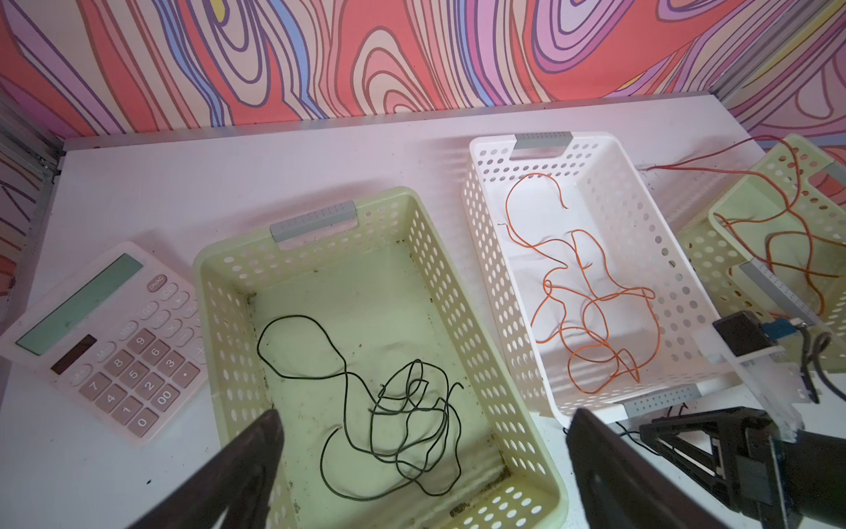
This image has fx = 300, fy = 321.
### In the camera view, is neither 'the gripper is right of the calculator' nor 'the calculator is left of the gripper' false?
yes

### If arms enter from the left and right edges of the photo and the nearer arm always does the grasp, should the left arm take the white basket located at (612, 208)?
no

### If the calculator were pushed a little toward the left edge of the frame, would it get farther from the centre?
yes

